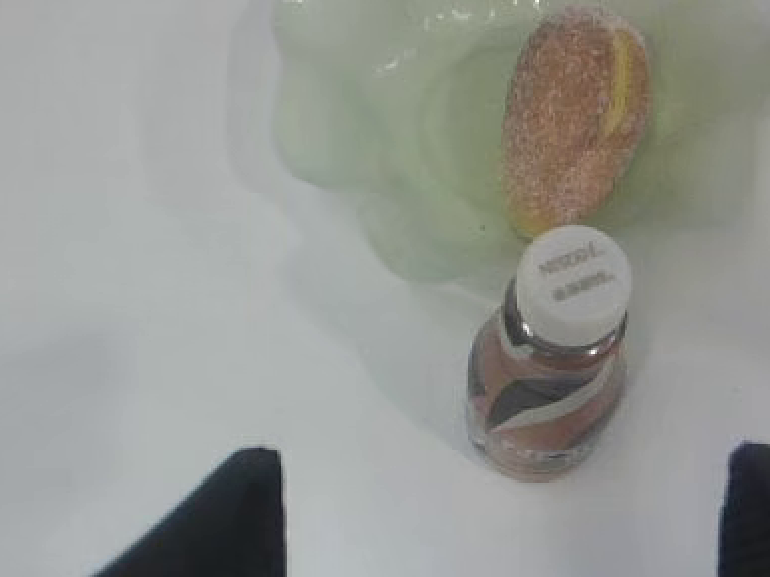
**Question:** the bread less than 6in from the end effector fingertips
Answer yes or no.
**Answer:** no

